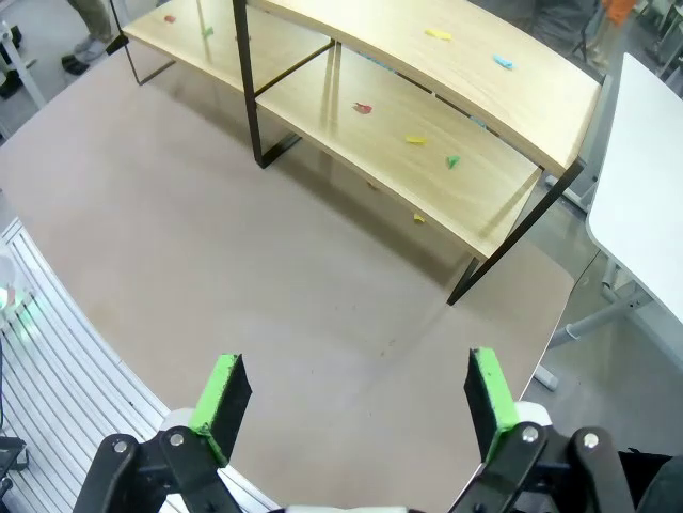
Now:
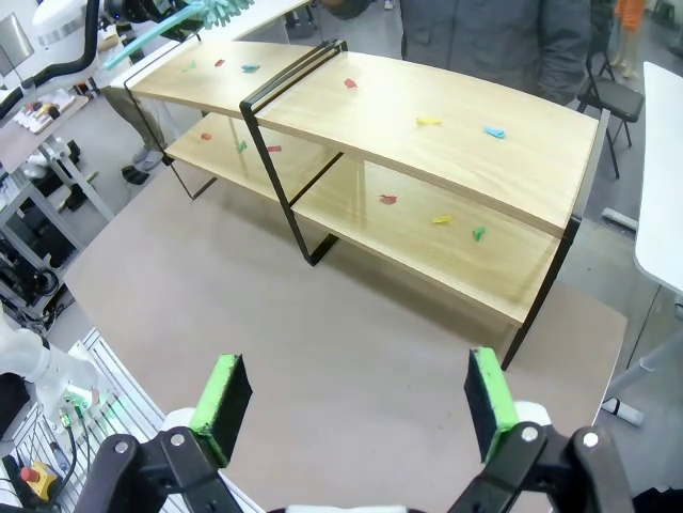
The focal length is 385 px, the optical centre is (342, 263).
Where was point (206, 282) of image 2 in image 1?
[143, 173]
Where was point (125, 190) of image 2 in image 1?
[62, 80]
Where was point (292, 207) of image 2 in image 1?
[257, 99]
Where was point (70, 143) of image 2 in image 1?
[14, 29]
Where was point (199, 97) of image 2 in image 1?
out of view
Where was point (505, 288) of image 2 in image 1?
[474, 220]
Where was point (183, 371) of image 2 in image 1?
[108, 269]
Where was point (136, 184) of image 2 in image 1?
[74, 74]
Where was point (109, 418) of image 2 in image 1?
[24, 321]
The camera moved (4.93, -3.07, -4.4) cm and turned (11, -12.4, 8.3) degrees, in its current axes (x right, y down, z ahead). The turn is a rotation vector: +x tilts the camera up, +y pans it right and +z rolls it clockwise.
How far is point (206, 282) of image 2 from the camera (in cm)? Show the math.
Match in image 1: (143, 173)
Lens distortion: too large to triangulate
Depth by eye ~ 76.4 cm
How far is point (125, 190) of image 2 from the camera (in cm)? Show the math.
Match in image 1: (62, 80)
Lens distortion: too large to triangulate
Depth by eye ~ 243.9 cm
